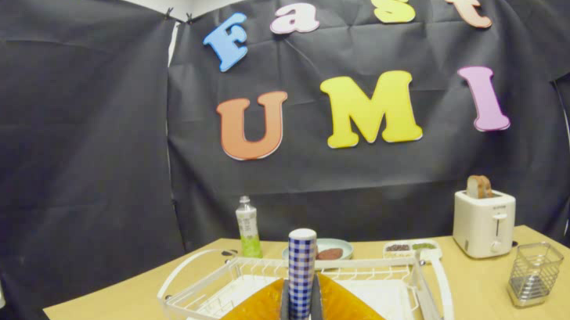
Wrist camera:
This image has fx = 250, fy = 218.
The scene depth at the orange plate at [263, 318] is 0.087 m.
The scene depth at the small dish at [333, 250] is 0.661 m.
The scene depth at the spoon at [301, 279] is 0.106 m.
